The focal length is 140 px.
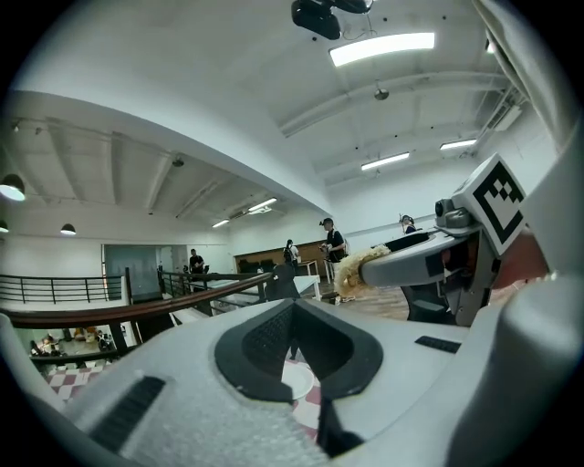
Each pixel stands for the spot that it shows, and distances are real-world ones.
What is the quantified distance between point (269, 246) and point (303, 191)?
3.671 meters

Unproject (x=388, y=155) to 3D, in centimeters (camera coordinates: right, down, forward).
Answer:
(277.2, -219.8, 321.1)

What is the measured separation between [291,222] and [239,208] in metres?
2.247

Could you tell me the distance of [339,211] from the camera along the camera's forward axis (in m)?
4.590

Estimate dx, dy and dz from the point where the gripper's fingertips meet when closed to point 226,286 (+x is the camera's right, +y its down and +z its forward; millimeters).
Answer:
(-508, 372, 853)

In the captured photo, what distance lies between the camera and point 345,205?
4.494 m

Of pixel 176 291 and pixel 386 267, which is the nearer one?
pixel 386 267

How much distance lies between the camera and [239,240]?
249.96 inches

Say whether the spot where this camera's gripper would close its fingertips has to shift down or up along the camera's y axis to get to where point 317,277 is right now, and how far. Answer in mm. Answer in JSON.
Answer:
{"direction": "down", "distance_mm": 687}

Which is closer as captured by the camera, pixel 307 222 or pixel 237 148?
pixel 237 148

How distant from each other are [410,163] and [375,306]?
432.4cm

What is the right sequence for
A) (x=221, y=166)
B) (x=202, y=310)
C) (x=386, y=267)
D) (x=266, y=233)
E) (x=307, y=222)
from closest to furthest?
(x=386, y=267)
(x=221, y=166)
(x=202, y=310)
(x=307, y=222)
(x=266, y=233)

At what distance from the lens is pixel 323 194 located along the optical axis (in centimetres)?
399.3

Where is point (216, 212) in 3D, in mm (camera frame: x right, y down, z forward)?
(-3265, -851, 5543)

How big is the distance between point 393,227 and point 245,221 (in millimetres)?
5972

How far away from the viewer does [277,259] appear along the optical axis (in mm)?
5559

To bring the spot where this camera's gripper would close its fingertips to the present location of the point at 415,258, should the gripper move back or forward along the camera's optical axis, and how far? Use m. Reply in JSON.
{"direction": "back", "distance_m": 0.026}

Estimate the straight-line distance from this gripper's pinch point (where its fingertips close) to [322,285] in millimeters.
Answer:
4383

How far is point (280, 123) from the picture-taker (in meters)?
2.257

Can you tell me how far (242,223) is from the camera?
6313 mm

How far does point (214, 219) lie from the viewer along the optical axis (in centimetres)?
628.7

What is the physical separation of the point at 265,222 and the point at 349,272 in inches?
231.63

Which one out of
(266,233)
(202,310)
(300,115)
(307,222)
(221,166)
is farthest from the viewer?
(266,233)

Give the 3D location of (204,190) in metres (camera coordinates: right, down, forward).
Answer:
(-2.687, -1.283, 3.766)

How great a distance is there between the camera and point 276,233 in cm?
568.3

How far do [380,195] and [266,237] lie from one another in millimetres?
4573

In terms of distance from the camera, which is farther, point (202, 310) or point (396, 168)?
point (396, 168)
